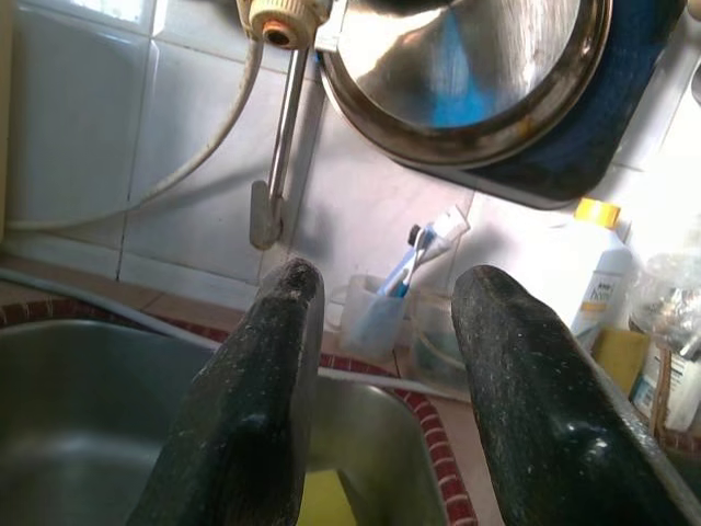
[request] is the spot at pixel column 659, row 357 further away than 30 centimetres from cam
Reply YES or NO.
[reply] YES
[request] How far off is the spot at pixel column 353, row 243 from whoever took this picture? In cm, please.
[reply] The camera is 51.3 centimetres from the spot at pixel column 353, row 243.
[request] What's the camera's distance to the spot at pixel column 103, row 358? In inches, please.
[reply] Depth: 17.3 inches.
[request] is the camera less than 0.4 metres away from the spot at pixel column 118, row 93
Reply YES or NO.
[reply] NO
